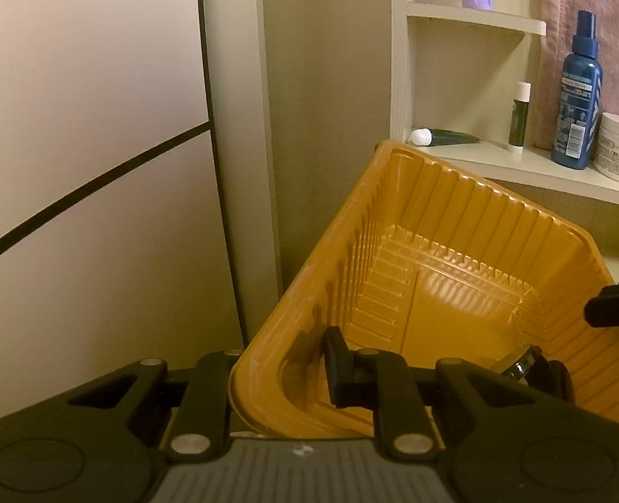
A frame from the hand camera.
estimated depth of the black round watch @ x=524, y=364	17 cm
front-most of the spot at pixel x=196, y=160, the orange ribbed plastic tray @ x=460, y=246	The orange ribbed plastic tray @ x=460, y=246
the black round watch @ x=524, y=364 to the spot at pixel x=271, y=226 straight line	37 cm
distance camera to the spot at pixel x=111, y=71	27 cm
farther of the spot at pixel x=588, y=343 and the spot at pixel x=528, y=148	The spot at pixel x=528, y=148
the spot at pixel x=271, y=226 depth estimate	49 cm
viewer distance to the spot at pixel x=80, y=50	23 cm
